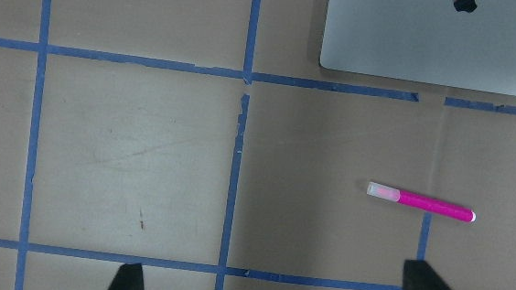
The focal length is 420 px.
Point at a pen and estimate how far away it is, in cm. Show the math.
Pixel: (420, 202)
Edge pixels: (368, 187), (475, 217)
Apparent size = sqrt((475 - 368)**2 + (217 - 187)**2) = 111 px
Physical size ~ 13.3 cm
Depth = focal length * physical size / apparent size = 420 * 13.3 / 111 = 50.3 cm
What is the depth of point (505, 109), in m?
0.506
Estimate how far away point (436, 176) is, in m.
0.513
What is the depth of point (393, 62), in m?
0.489
